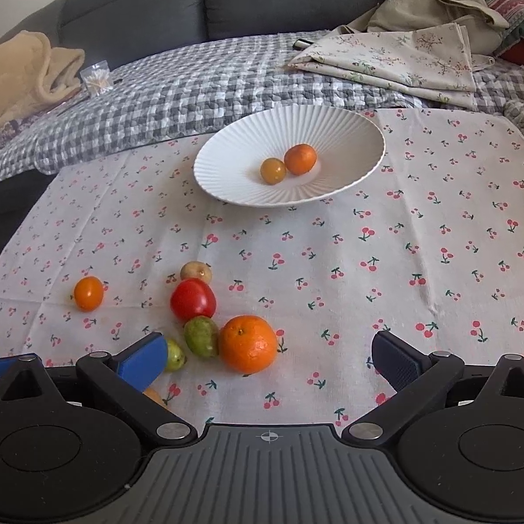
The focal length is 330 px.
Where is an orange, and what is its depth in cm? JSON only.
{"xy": [246, 340], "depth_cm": 21.3}
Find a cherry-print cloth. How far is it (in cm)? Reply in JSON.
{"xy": [459, 248], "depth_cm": 26.4}
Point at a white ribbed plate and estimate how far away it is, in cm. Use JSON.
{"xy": [349, 145], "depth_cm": 35.9}
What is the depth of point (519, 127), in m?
0.340
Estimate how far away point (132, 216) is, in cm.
39.0
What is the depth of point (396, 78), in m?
0.424
